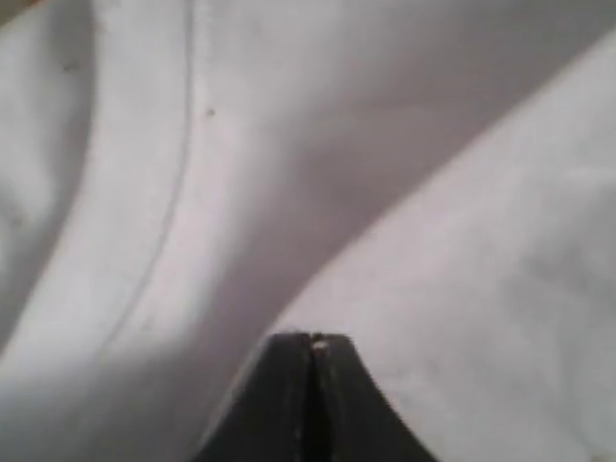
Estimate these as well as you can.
The distance from the camera to pixel (546,219) exceeds that to pixel (67,278) by 20 mm.
Pixel (41,187) is at a depth of 129 mm.
Going straight from pixel (546,219) to the ribbed collar @ (130,221) covers 86 mm.
Measured from the camera, the ribbed collar @ (130,221) is 131 mm away.
From the viewpoint of this photo, pixel (585,17) is 136 mm away.
The camera is separated from pixel (567,295) by 150 mm.
The direct distance between pixel (535,59) and pixel (67,278) works out to 101 mm.
A straight line from pixel (567,295) to pixel (499,270) would be 16 mm long.
